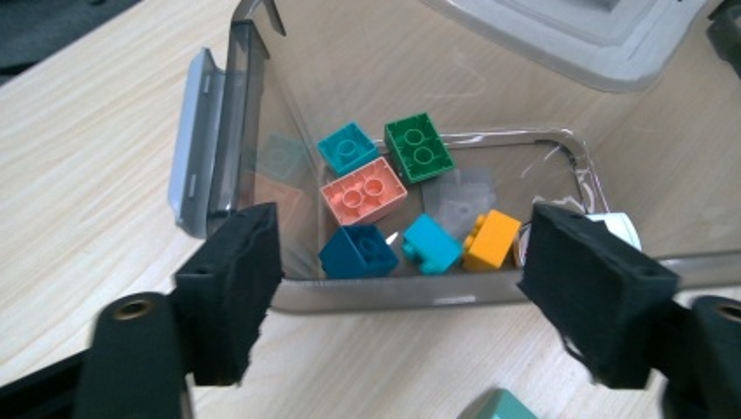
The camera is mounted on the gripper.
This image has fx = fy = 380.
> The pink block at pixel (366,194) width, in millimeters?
48 mm
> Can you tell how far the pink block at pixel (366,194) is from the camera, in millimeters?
250 mm
